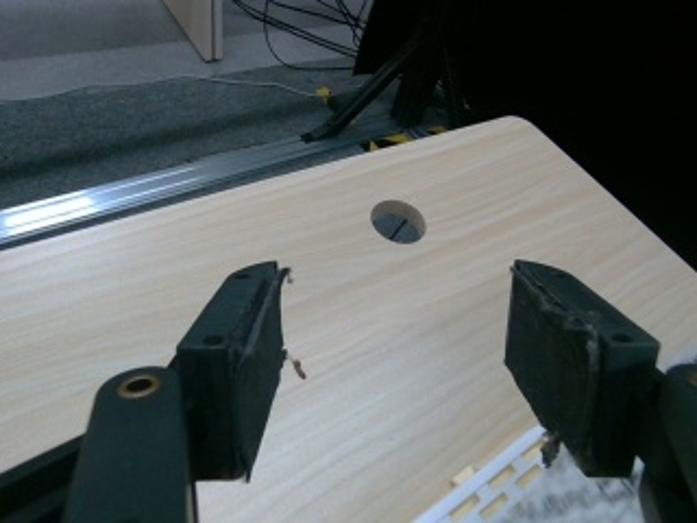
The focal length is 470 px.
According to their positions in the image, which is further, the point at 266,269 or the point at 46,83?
the point at 46,83

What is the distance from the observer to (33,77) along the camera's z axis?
52.02 inches

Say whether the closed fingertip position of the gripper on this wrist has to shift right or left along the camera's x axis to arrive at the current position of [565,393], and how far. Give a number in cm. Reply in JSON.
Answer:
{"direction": "right", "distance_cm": 2.3}

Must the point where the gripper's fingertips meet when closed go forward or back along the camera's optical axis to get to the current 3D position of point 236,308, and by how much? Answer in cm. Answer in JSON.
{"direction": "back", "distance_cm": 3.4}

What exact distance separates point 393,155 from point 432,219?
0.274 ft

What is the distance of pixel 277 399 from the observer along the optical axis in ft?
0.965

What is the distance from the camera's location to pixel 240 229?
14.50 inches

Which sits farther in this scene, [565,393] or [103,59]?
[103,59]

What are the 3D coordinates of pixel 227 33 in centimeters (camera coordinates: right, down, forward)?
(-41.9, -79.2, 164.8)

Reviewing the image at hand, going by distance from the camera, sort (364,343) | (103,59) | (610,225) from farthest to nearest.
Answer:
1. (103,59)
2. (610,225)
3. (364,343)

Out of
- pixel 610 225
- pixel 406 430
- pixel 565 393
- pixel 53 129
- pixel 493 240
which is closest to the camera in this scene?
pixel 565 393

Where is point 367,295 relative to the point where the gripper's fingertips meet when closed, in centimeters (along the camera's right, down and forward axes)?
(0.2, 1.8, 24.2)

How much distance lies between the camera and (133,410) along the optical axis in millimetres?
62

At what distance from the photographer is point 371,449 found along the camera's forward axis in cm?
28.8

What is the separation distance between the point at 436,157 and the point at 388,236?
107mm

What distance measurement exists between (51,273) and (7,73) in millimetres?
1347

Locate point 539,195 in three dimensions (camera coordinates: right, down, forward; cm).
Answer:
(19.1, -6.7, 46.9)

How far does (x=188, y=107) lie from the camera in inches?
54.52

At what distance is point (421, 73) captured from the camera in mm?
1355

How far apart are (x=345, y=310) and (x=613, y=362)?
0.282 metres

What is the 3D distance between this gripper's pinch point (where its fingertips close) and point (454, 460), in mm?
222

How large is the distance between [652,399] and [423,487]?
0.245 meters

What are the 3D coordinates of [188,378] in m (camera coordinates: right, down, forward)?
(-0.024, 0.017, 0.070)

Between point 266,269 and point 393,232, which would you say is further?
point 393,232

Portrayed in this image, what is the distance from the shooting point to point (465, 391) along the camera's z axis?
0.324 m

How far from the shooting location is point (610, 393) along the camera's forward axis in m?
0.067

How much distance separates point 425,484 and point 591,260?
266 millimetres
